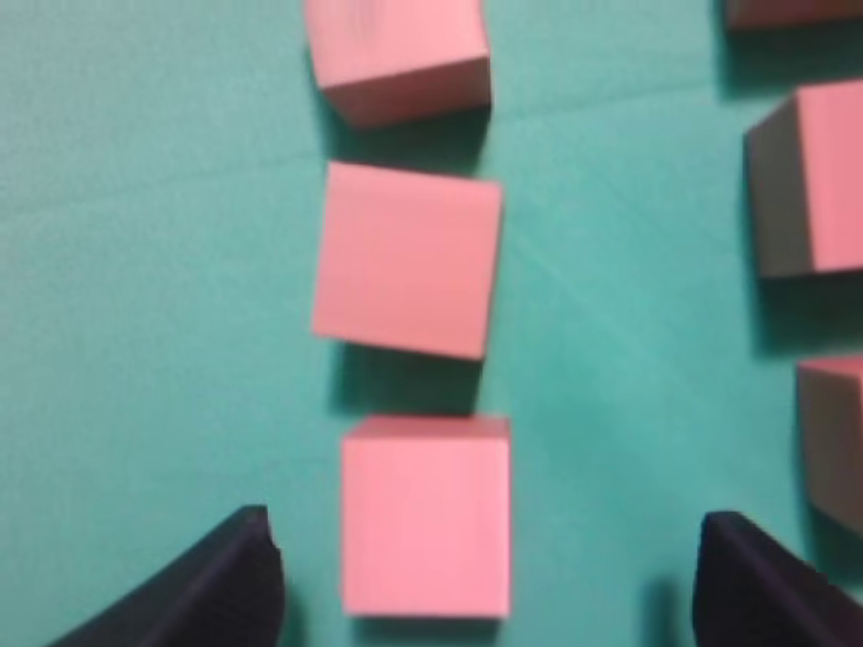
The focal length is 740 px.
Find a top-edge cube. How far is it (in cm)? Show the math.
Location: (393, 61)
Opposite edges: (314, 63), (489, 63)
Span in pixels = 489 - 314 = 175 px
Real span ≈ 3.0 cm
Depth = focal length · real span / span in pixels = 740 · 3.0 / 175 = 12.7 cm
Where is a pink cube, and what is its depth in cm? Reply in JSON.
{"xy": [860, 166], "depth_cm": 12.7}
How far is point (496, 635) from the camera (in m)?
0.16
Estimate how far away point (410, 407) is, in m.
0.16
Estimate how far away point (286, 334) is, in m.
0.16
